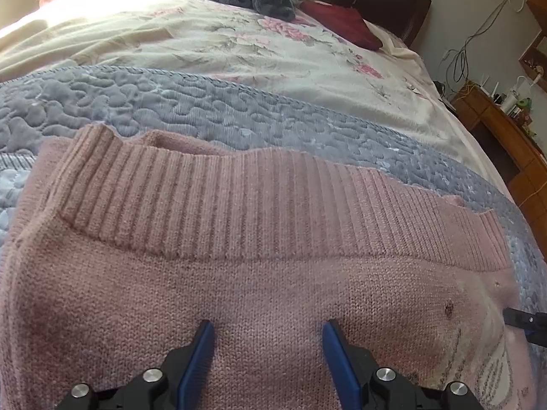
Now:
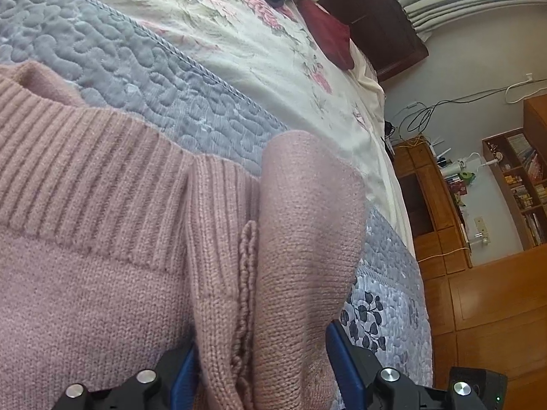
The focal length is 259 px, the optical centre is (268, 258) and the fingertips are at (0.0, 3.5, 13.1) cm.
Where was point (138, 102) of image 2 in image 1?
[259, 141]
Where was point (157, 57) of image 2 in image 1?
[246, 101]
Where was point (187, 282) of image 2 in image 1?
[387, 258]
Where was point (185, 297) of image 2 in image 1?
[390, 268]
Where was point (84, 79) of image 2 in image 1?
[204, 135]
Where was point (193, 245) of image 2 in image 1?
[378, 229]
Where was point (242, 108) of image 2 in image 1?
[333, 120]
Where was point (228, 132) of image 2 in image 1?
[336, 144]
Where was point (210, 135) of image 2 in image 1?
[325, 150]
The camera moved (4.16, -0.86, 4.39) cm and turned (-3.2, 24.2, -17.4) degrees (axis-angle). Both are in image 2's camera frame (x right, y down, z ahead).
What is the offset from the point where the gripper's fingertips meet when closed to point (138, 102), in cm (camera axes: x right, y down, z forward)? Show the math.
In image 1: (259, 141)
Lens distortion: too large to triangulate
Depth by eye ≈ 16.6 cm
Right of the camera ≈ -10.7 cm
Down from the camera ≈ -12.9 cm
Offset = (right, down, depth) − fingertips = (-10.7, -12.9, 16.6) − (0.0, 3.5, 13.1) = (-10.7, -16.4, 3.5) cm
Would closing now pinch that exact spot? no
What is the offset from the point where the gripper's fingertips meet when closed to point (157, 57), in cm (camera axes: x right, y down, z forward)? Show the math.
In image 1: (246, 101)
Lens distortion: too large to triangulate
Depth by eye ≈ 18.0 cm
Right of the camera ≈ -10.9 cm
Down from the camera ≈ -19.8 cm
Offset = (right, down, depth) − fingertips = (-10.9, -19.8, 18.0) − (0.0, 3.5, 13.1) = (-10.9, -23.3, 4.9) cm
Would closing now pinch that exact spot? no
